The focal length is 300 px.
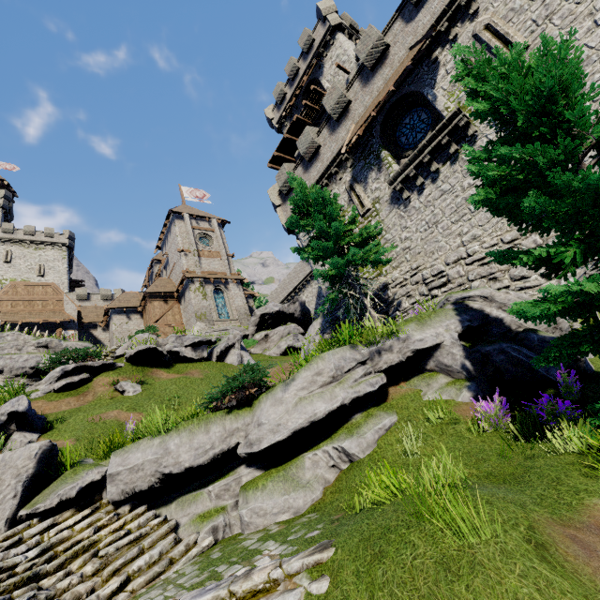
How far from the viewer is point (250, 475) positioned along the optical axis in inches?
279

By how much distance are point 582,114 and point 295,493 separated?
7.87 metres

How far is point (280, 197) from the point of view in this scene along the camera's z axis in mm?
22938

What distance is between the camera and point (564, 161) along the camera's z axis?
4.21m

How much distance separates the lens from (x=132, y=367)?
16.0 metres

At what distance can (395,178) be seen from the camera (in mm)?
15156

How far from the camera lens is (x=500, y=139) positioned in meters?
5.67

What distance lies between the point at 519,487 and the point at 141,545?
22.0 feet

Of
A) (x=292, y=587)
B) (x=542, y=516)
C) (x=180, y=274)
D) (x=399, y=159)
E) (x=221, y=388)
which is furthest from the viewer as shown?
(x=180, y=274)

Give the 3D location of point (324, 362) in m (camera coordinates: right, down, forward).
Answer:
(0.64, 1.60, 7.69)

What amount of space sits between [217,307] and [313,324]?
45.6 feet

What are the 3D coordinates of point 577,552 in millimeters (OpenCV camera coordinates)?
(2445, 2222, 2639)

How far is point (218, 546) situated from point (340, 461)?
2847mm

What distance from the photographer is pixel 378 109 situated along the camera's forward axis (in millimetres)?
15461

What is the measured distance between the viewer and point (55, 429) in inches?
416

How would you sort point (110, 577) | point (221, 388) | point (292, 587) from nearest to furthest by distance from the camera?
point (292, 587)
point (110, 577)
point (221, 388)

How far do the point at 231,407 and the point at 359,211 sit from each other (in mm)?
13467

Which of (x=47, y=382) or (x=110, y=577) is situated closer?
(x=110, y=577)

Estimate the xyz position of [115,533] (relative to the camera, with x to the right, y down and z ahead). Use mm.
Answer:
(-3754, 4766, 6113)

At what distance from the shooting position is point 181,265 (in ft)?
105

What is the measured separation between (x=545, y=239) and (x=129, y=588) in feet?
48.1

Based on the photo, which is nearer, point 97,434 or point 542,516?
point 542,516

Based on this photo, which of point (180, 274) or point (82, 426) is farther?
point (180, 274)
